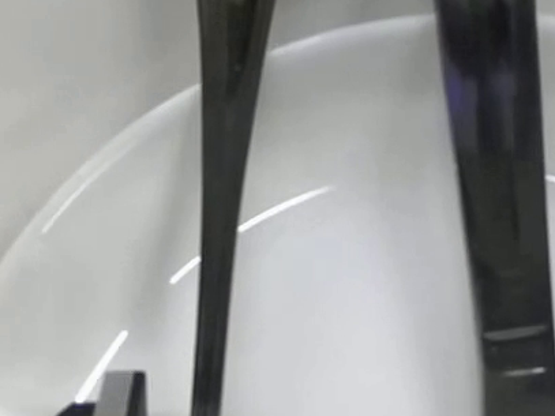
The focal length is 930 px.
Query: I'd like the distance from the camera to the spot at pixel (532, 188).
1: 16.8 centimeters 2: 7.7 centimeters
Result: 1
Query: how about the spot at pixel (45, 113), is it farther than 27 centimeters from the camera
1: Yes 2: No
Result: 2
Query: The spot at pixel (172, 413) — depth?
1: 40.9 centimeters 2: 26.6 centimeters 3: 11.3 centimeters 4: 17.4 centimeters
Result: 4
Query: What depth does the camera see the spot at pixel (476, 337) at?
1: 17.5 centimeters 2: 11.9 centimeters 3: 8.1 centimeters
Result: 1
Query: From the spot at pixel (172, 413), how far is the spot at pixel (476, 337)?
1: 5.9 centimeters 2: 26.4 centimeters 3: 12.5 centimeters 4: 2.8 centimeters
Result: 1
